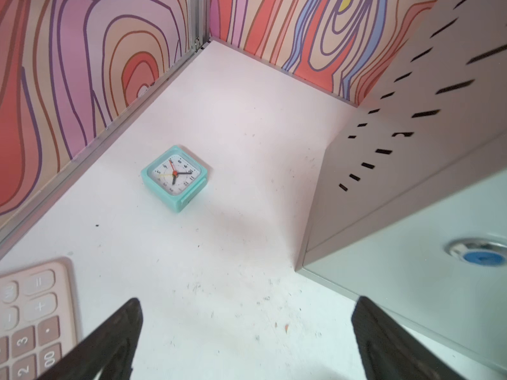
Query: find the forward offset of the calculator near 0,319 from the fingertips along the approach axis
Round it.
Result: Roughly 0.06m
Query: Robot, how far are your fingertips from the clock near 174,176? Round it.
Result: Roughly 0.21m
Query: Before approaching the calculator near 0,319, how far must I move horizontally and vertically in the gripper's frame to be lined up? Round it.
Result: Left: 0.21m, down: 0.09m
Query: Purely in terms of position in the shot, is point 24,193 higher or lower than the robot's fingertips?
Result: Higher
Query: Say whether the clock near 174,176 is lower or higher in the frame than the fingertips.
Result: Higher
